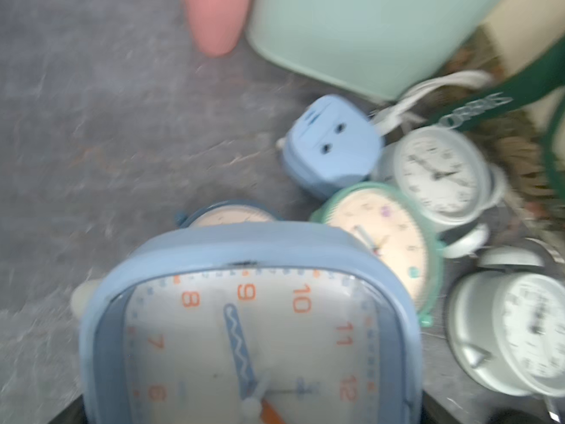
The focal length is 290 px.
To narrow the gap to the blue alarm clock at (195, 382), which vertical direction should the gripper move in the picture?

Up.

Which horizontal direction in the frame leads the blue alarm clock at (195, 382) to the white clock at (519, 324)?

Right.

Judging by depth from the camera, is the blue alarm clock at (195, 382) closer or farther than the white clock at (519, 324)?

Closer.

